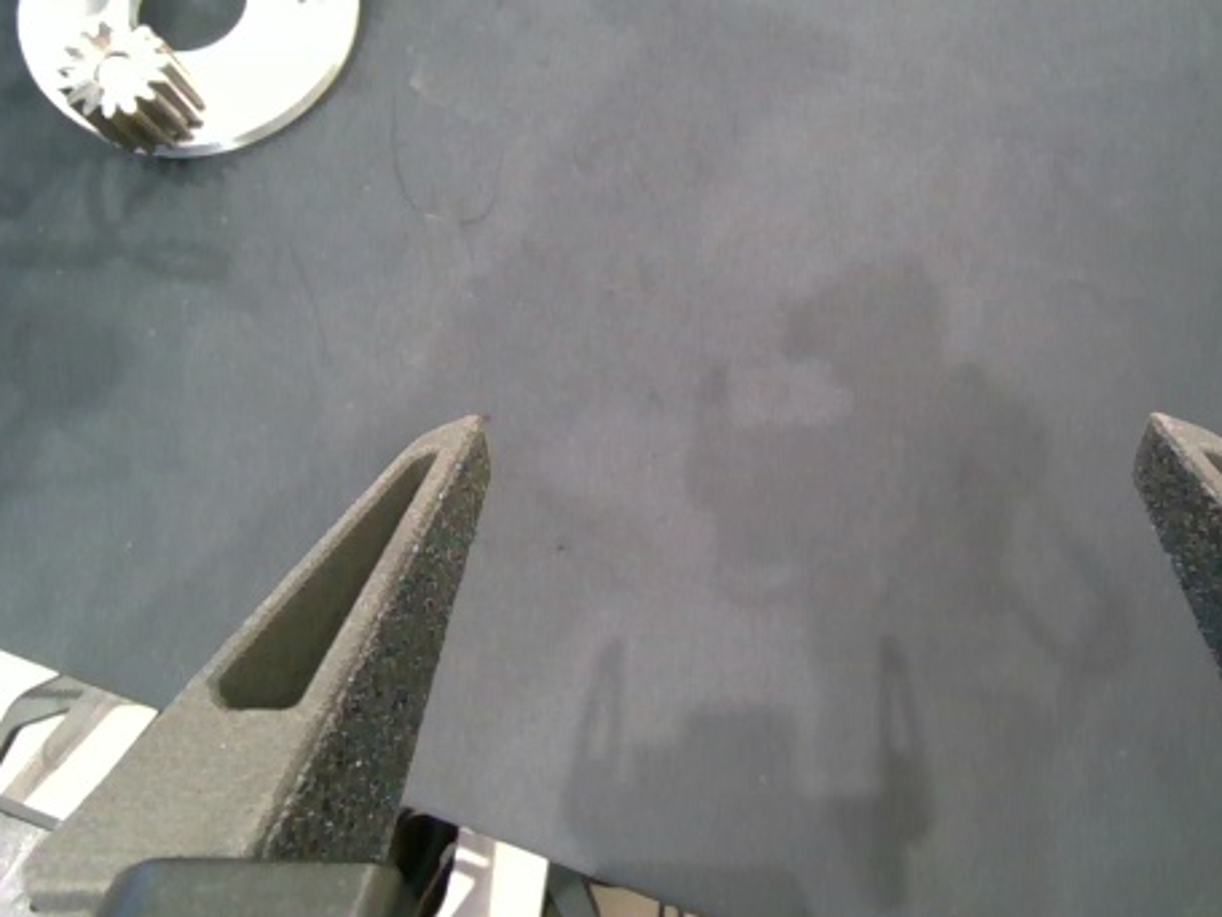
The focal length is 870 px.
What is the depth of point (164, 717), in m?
0.077
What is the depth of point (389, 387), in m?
0.343
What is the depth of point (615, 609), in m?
0.326
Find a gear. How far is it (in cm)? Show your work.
Pixel: (127, 89)
Edge pixels: (93, 128), (171, 50)
Apparent size = √((171 - 93)² + (128 - 50)²) = 110 px
Physical size ≈ 4.4 cm
Depth = focal length · physical size / apparent size = 870 · 4.4 / 110 = 34.8 cm
